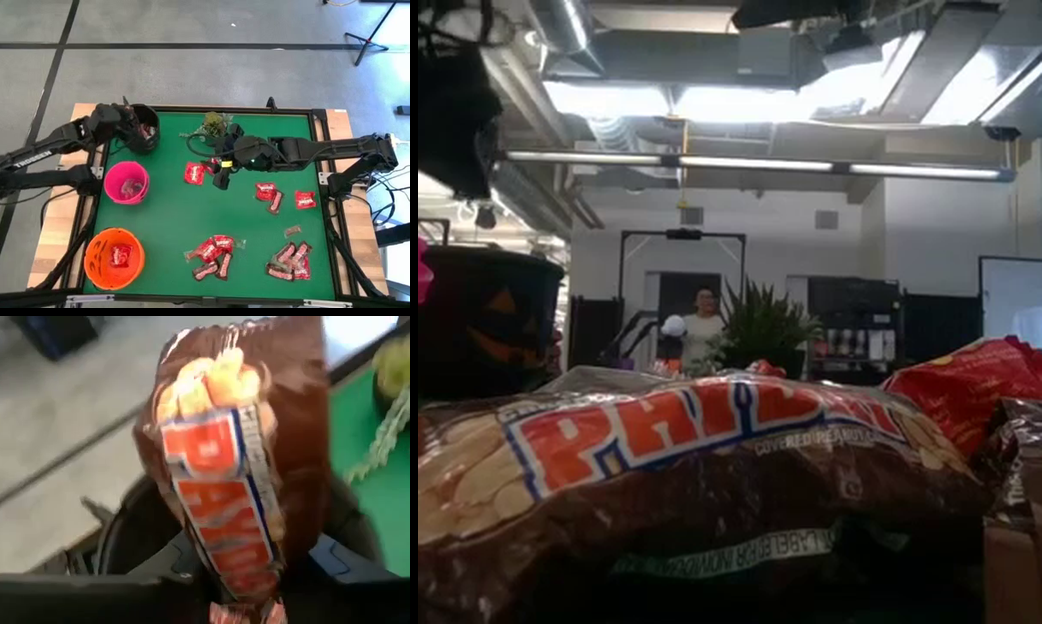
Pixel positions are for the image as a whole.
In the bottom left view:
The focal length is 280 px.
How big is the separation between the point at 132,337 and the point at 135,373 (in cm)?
53.7

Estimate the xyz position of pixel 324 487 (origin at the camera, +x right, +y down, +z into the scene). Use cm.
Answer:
(2.7, 0.4, 6.1)

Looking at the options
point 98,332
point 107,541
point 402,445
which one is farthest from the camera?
point 98,332

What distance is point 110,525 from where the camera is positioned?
20.6 centimetres

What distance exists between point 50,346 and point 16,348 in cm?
66.6

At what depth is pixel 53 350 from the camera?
2.329m

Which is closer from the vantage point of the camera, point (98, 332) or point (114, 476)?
point (114, 476)

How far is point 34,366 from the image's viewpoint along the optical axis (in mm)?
2480

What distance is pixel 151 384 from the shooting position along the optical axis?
1.943m

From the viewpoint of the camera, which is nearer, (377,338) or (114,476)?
(377,338)

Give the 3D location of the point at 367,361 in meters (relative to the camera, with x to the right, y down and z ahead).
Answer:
(0.241, -0.161, 0.403)

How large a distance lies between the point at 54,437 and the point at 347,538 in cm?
204.6

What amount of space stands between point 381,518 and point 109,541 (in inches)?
10.65

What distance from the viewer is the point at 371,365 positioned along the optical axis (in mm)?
398

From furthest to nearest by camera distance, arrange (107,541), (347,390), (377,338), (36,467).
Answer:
(36,467)
(377,338)
(347,390)
(107,541)

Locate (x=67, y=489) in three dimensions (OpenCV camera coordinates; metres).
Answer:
(-0.787, 0.110, 1.585)

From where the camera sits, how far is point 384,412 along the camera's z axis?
1.048 ft

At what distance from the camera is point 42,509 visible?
154.3 centimetres

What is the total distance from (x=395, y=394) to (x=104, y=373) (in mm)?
2219

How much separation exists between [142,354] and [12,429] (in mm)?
1115

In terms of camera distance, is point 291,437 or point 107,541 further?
point 107,541

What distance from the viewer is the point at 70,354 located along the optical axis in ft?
7.959

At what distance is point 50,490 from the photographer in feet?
5.275
